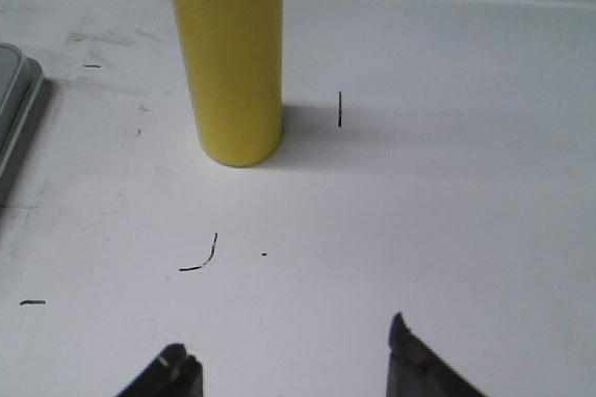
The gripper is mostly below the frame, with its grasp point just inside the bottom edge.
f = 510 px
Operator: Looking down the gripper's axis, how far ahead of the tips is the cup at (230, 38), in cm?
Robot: around 20.0 centimeters
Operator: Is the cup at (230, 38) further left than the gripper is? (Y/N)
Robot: Y
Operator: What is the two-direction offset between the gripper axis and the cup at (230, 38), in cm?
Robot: 3.2 centimeters to the left; 7.4 centimeters up
